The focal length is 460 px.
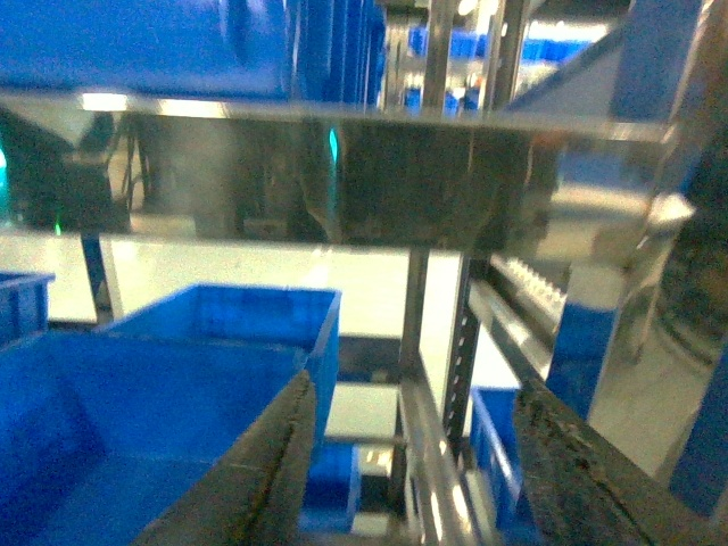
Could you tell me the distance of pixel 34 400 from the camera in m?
0.537

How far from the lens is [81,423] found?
57.1 cm

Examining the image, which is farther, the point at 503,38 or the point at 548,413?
the point at 503,38

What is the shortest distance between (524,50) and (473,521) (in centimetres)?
73.3

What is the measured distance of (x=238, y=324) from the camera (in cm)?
98.4

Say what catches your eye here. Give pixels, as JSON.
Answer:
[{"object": "shelf", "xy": [397, 183]}]

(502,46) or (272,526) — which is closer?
(272,526)

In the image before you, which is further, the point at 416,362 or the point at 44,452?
the point at 416,362

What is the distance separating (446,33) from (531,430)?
0.872 metres

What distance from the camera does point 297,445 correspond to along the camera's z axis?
3.27 inches

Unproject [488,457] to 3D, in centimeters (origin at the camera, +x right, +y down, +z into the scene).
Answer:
(24.7, 36.8, 96.1)

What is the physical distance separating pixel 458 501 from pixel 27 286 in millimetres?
928

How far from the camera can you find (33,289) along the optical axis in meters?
0.942

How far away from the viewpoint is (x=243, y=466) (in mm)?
70

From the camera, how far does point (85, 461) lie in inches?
22.20

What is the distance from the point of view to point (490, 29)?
0.761 metres

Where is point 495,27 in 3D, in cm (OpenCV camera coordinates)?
(20.8, -43.2, 76.0)

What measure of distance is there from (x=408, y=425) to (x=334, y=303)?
0.255 meters
